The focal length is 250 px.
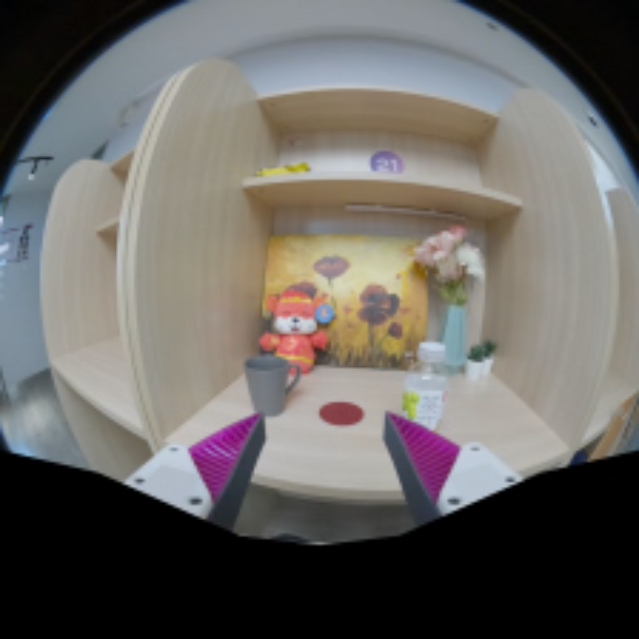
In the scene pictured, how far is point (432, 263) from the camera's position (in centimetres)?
62.2

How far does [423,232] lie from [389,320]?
31.9 cm

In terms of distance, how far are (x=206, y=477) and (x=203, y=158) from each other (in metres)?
0.52

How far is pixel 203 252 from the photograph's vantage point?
0.45 meters

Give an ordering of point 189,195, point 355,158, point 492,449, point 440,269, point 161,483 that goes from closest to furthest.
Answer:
point 161,483 < point 492,449 < point 189,195 < point 440,269 < point 355,158

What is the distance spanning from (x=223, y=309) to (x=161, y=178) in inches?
13.06

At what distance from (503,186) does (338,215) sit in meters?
0.56

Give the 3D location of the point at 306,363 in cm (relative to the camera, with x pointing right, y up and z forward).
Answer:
(-3.6, -12.0, 66.1)

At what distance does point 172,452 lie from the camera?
0.09 m

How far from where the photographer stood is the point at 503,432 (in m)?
0.34

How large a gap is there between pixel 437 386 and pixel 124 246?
1.605 ft

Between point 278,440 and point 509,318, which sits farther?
point 509,318

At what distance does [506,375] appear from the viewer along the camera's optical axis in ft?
1.81

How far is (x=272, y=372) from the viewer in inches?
16.58

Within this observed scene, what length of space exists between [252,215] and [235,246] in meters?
0.13

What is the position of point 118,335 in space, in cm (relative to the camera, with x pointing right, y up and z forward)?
(-96.8, -8.0, 89.7)

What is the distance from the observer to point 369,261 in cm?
72.8

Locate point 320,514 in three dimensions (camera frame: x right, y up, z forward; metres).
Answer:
(0.004, -0.922, 0.897)

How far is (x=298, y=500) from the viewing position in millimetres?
991

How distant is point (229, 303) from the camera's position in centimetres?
57.2

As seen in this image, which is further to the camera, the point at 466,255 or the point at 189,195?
the point at 466,255

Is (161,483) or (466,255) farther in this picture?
(466,255)

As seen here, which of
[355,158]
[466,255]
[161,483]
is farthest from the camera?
[355,158]
